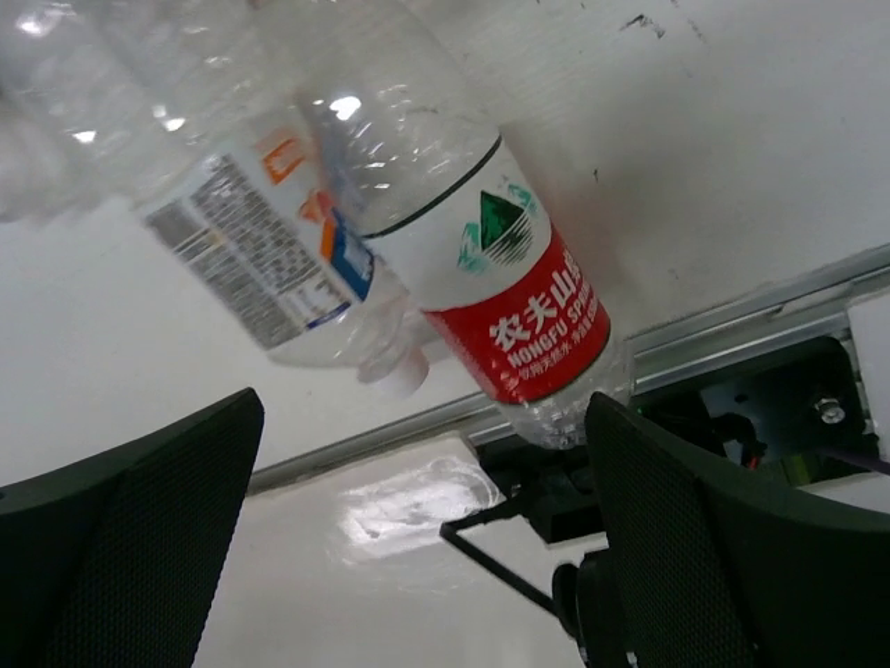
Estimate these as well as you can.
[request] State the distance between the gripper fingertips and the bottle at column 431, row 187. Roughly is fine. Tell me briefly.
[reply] Around 7 cm, I'd say.
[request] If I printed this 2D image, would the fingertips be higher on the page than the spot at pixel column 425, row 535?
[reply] Yes.
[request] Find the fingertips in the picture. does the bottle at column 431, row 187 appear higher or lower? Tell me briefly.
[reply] The bottle at column 431, row 187 is higher in the picture.
